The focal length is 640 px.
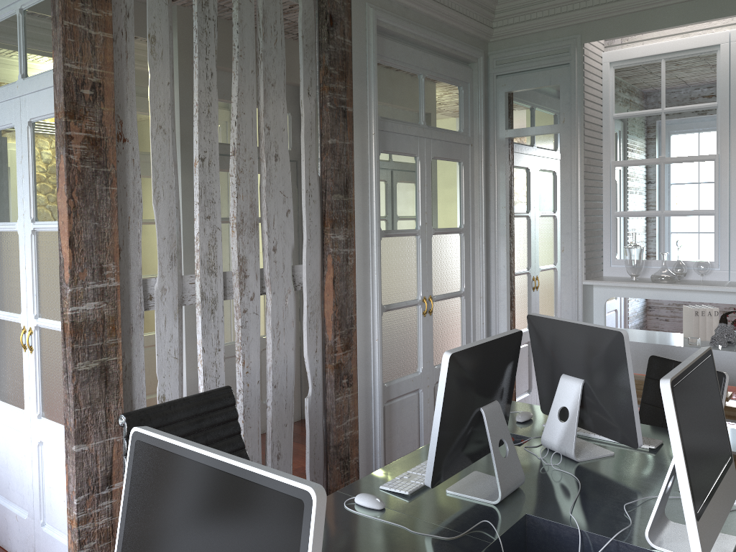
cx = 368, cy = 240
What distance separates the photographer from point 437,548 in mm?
1672

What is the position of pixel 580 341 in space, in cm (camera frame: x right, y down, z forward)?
(76, 36, 229)

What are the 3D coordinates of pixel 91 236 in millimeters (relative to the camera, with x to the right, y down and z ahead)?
(-926, -12, 2132)

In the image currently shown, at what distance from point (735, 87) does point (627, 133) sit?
2.12 ft

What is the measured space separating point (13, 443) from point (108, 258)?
59.7 inches

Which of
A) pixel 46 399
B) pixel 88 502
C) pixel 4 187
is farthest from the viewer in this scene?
pixel 4 187

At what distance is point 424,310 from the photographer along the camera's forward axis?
3784mm

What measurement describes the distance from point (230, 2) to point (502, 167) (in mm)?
2054

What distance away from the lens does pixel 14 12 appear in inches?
114

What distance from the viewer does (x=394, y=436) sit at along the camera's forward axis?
358 cm

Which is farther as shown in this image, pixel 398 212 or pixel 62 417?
pixel 398 212

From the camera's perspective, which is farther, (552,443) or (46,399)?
(46,399)

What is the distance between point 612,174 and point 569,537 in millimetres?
2857

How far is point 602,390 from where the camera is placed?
2228 millimetres

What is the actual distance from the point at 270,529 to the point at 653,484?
1570 mm

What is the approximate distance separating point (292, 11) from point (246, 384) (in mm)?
2602

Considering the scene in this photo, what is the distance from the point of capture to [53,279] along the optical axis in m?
2.76

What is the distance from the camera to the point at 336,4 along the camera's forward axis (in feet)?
10.1

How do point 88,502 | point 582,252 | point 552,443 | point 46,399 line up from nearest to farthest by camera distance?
1. point 88,502
2. point 552,443
3. point 46,399
4. point 582,252

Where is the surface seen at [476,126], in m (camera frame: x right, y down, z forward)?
(0.71, -0.75, 4.20)

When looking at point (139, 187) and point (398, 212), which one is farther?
point (398, 212)

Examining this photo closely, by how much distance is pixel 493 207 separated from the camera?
4283mm

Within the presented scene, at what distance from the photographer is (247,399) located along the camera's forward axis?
2.72 m
